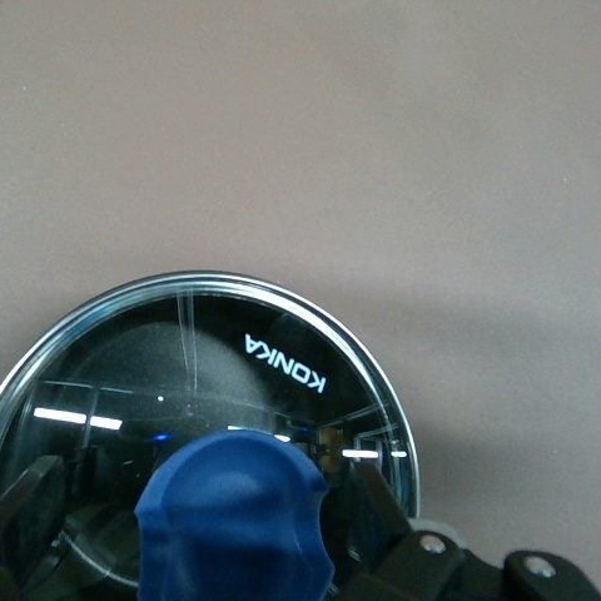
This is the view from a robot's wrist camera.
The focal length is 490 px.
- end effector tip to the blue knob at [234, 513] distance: 0.7 inches
